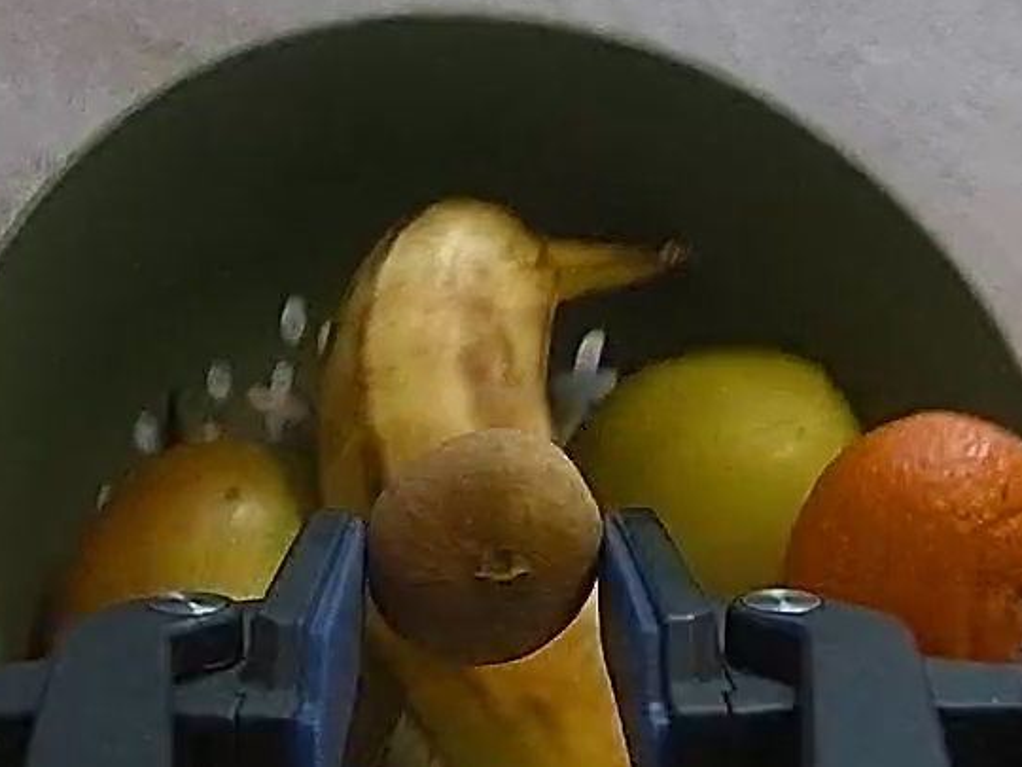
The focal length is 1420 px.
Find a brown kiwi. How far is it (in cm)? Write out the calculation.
Pixel: (481, 550)
Endpoints: (485, 432), (485, 665)
Apparent size = 665 - 432 = 233 px
Physical size ~ 2.5 cm
Depth = focal length * physical size / apparent size = 1420 * 2.5 / 233 = 15.2 cm
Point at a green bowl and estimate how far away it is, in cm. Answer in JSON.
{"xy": [491, 99], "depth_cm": 27.4}
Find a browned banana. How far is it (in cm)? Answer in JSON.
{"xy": [443, 339], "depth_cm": 23.1}
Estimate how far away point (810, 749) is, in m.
0.085
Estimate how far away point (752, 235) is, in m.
0.289
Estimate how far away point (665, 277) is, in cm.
29.8
